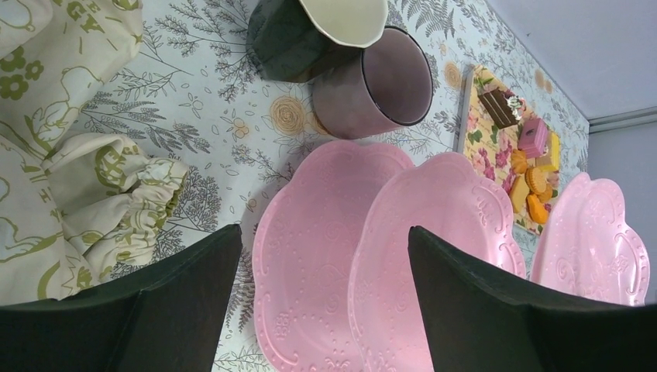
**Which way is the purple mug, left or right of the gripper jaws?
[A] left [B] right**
B

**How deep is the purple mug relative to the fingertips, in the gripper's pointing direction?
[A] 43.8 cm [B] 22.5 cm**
B

